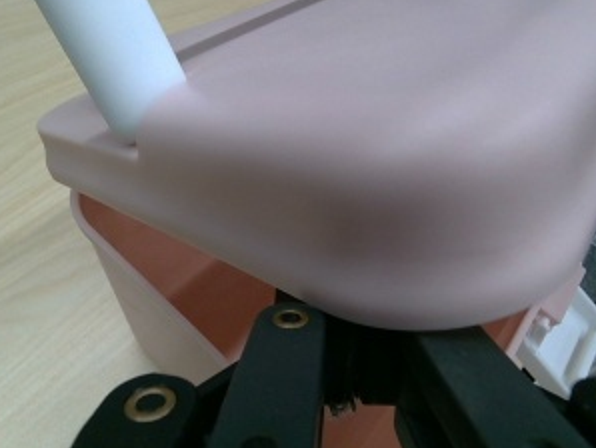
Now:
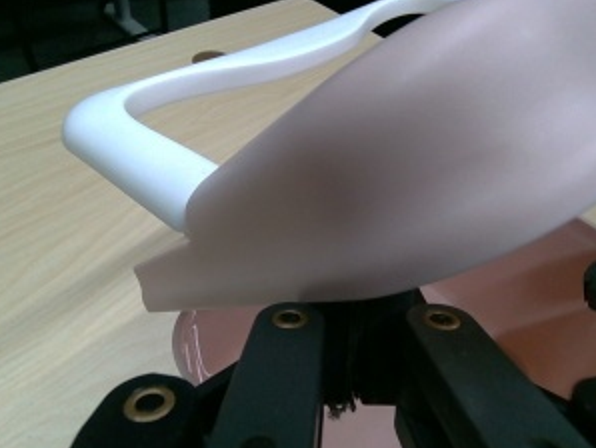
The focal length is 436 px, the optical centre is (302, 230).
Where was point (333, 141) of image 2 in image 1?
moved
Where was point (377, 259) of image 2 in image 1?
moved
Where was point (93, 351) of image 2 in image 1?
[23, 258]
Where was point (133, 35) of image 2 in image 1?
out of view
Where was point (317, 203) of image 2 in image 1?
moved
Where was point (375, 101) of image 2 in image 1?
moved
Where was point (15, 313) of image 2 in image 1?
out of view
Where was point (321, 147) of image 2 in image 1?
moved
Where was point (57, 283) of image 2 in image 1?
out of view
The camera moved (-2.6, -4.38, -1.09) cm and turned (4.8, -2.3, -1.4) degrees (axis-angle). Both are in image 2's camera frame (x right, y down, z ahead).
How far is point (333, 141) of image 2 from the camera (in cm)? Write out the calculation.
In image 1: it moved, so can't triangulate
Depth ≈ 6.6 cm
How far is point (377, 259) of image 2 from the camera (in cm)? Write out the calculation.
In image 1: it moved, so can't triangulate
Depth ≈ 7.2 cm
